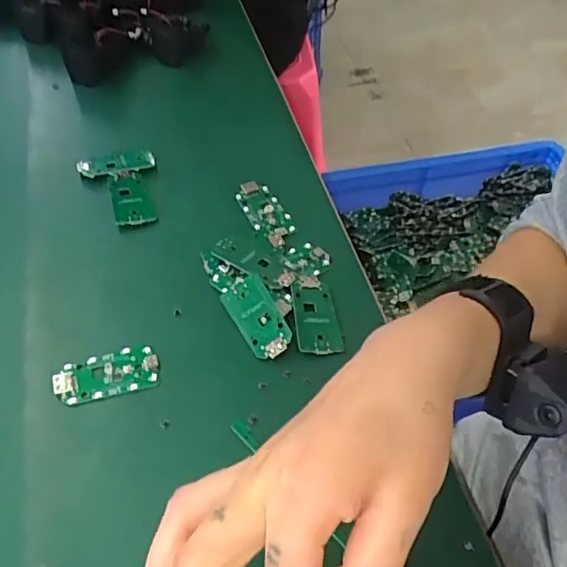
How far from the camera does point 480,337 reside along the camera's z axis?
284 millimetres

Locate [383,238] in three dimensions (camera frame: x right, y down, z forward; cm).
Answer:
(16.1, -7.2, 90.1)

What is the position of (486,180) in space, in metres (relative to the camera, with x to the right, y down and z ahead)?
(0.338, -0.171, 0.935)

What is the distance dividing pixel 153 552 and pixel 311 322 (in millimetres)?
200

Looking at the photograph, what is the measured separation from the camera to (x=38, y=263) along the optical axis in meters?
0.42

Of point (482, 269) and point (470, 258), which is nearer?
point (482, 269)

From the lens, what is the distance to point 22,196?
46.3 cm

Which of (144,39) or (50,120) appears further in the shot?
(144,39)

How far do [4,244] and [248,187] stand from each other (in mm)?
198

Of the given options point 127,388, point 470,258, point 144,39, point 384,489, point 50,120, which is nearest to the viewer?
point 384,489

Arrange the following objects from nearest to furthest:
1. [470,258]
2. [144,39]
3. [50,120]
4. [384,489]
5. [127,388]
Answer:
[384,489]
[127,388]
[50,120]
[144,39]
[470,258]

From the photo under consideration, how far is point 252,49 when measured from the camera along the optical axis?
609 millimetres

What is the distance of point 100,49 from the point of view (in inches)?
23.28

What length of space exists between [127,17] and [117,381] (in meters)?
0.43

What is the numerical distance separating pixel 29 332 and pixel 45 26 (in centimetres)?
38.2

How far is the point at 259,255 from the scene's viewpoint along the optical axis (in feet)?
1.40

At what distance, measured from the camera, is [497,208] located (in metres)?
0.93

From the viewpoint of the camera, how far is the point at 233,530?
205mm

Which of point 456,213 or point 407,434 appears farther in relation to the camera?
point 456,213

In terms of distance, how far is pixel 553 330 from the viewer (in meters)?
0.34

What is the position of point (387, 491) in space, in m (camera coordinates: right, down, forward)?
(0.038, 0.077, 0.206)

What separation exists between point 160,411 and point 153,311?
79 millimetres

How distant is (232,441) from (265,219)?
0.19 metres
